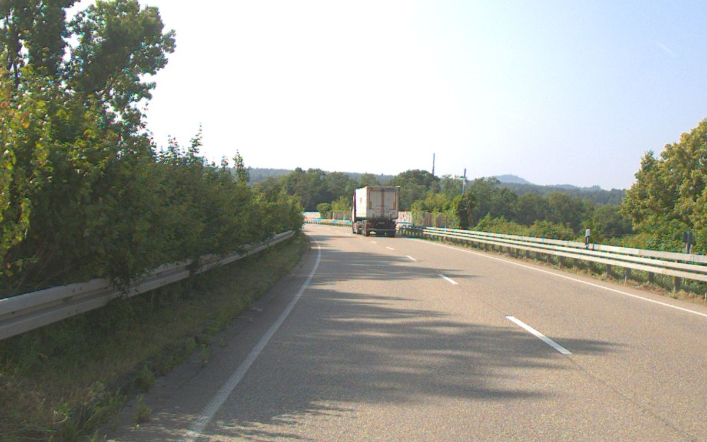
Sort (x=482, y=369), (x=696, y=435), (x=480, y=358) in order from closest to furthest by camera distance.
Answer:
(x=696, y=435) < (x=482, y=369) < (x=480, y=358)

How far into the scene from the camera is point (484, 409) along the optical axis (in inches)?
301

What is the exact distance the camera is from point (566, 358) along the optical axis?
35.0 ft

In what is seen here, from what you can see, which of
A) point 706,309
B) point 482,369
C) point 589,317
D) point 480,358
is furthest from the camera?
point 706,309

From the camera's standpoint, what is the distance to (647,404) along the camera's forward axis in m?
7.91

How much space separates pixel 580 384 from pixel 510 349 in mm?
2426

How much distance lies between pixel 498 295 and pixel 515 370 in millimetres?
10077

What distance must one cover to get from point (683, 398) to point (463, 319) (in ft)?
21.8

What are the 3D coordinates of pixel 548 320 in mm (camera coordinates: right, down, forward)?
(3063, 1478, 14724)

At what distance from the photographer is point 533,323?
14.1 m

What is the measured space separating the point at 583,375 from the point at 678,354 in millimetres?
2135

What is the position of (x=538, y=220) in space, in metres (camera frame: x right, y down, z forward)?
(11.91, -0.03, 60.43)

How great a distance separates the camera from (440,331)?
43.1 feet

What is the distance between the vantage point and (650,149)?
199 feet

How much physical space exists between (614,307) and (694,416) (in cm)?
1014

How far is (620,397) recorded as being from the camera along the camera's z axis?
26.9 ft

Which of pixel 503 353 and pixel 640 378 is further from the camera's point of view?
pixel 503 353

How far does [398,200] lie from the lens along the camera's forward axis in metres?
72.8

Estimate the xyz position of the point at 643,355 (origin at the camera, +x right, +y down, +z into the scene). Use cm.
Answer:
(339, 150, 1093)

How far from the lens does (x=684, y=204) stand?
55.4 m

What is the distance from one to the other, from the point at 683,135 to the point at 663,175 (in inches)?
132

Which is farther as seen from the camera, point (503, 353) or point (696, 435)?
point (503, 353)

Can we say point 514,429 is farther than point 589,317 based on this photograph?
No
